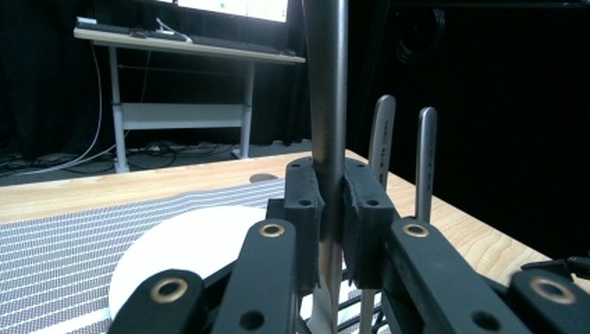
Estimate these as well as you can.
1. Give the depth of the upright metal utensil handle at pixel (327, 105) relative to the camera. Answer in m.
I'd estimate 0.085 m.
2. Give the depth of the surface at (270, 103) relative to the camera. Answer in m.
I'd estimate 2.208 m.
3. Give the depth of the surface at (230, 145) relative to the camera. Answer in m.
I'd estimate 2.222 m.
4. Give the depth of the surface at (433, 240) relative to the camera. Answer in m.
I'd estimate 0.067 m.
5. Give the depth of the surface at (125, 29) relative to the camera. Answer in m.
I'd estimate 1.342 m.
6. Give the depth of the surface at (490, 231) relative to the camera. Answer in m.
I'd estimate 0.436 m.
